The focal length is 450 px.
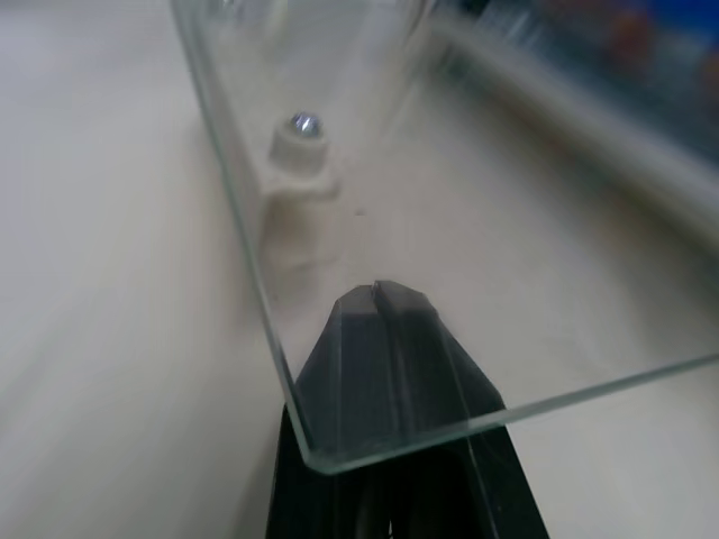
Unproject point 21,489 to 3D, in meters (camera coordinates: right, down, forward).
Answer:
(-0.072, 0.048, 0.096)

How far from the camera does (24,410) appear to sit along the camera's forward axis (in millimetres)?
108

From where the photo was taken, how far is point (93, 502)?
9.5 cm

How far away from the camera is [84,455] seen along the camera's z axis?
0.332ft

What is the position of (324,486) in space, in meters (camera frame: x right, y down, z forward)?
(-0.004, 0.028, 0.058)

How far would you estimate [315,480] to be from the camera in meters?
0.057

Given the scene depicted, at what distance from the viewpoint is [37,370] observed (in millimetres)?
116

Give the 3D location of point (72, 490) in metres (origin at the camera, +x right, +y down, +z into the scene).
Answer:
(-0.062, 0.049, 0.096)

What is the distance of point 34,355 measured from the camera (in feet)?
0.389

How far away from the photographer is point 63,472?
99 mm

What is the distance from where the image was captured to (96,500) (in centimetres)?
9.5

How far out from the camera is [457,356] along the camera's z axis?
7.0cm
